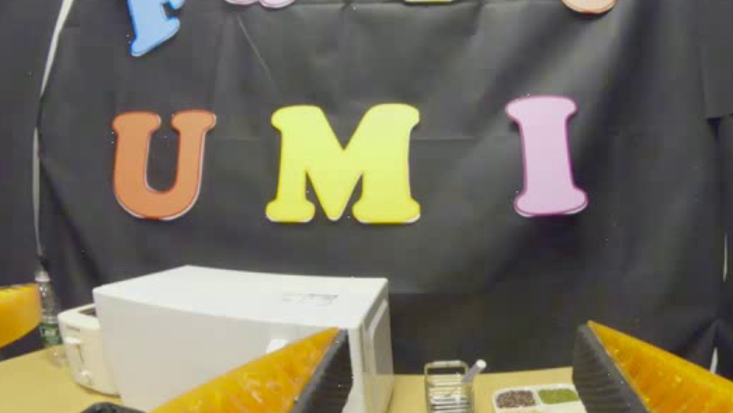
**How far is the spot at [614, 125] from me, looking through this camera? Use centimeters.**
~91.8 centimetres.

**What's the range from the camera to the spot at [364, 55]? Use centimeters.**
~102.8 centimetres.

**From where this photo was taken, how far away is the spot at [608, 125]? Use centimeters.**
~91.4 centimetres.

